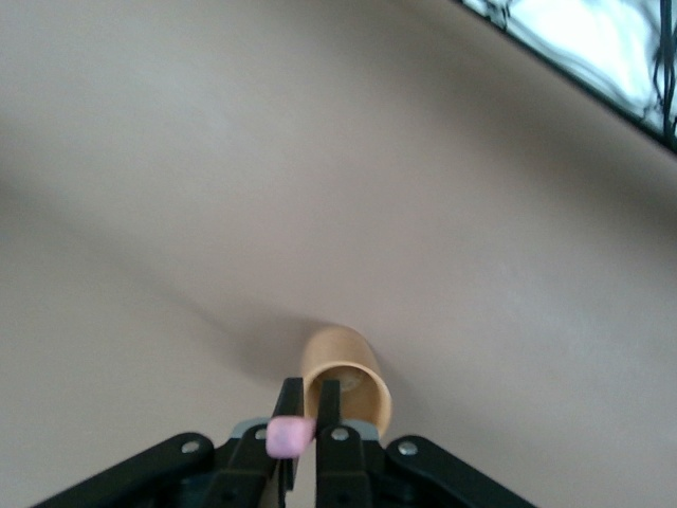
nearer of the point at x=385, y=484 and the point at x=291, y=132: point at x=385, y=484
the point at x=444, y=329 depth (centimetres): 47.2
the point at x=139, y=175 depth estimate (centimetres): 44.0
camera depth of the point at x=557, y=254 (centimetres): 47.0
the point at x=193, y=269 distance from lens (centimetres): 45.2
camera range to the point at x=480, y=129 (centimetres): 45.4
